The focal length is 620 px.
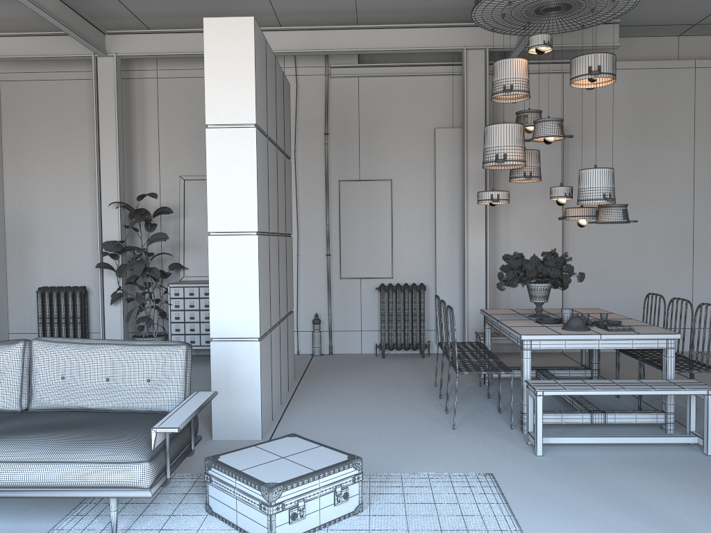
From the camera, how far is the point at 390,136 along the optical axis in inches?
325

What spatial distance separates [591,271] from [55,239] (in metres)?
7.29

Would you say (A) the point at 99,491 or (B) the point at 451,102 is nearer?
(A) the point at 99,491

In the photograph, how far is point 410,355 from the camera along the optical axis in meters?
8.20

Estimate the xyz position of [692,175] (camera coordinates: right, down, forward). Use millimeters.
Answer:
(4472, -1211, 8169)

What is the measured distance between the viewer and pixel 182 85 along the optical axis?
8.30m

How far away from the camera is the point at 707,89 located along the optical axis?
811cm

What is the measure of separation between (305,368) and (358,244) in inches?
73.4

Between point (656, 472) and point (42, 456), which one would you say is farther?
point (656, 472)

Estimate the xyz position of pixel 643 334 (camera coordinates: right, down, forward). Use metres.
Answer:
(2.23, 0.53, 4.77)

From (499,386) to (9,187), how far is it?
7.05 metres

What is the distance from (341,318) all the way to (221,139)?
412 cm

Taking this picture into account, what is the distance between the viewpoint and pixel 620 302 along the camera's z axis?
8.26 m

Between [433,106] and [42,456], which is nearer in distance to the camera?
[42,456]

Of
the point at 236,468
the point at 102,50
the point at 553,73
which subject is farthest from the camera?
the point at 553,73

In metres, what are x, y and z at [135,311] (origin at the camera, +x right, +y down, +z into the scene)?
(-3.02, 0.61, 8.45)

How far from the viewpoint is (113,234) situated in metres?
7.76

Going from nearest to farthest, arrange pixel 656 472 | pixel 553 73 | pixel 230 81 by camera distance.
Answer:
1. pixel 656 472
2. pixel 230 81
3. pixel 553 73

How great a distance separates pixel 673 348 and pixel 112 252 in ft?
20.8

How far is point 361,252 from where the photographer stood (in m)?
8.32

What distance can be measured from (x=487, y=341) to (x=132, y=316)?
192 inches

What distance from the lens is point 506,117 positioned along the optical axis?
26.9 feet

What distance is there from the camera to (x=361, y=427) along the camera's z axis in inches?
199
